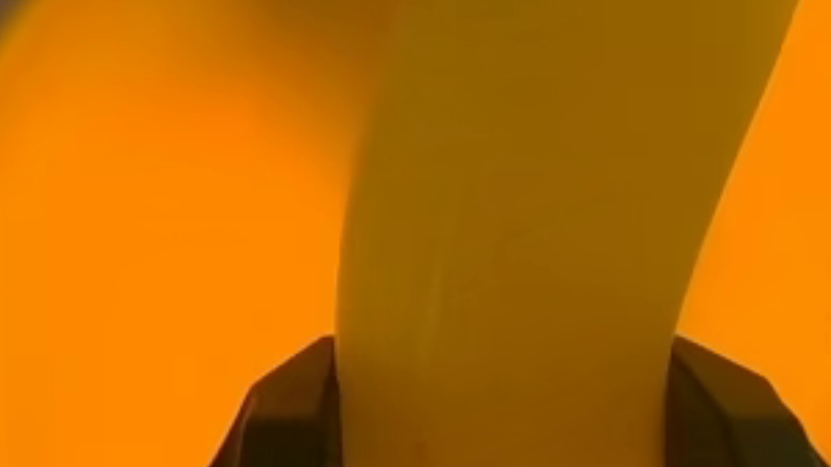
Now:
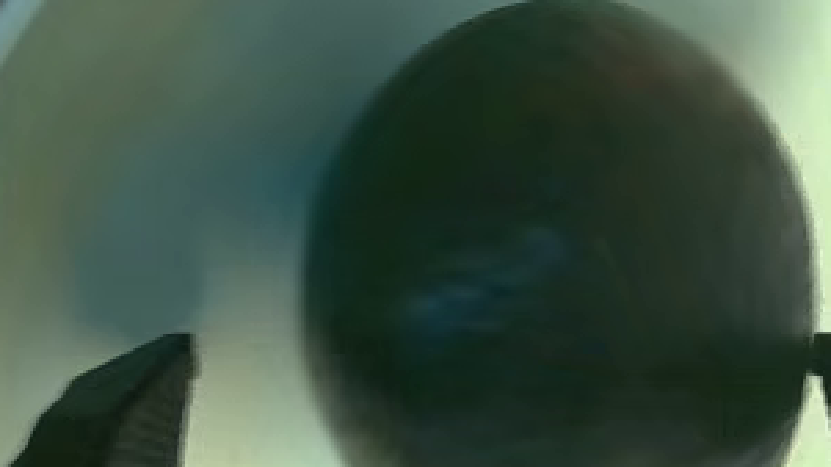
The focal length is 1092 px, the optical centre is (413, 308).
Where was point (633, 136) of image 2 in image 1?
out of view
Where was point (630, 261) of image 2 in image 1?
out of view
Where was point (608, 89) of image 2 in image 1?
out of view
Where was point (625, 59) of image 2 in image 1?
out of view
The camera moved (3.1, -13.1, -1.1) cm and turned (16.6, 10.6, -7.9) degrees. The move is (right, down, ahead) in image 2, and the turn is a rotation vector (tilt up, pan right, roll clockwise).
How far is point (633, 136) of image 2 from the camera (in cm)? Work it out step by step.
Match in image 1: out of view, so can't triangulate
Depth ≈ 10.5 cm
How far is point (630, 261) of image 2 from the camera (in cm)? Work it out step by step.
Match in image 1: out of view, so can't triangulate
Depth ≈ 10.3 cm
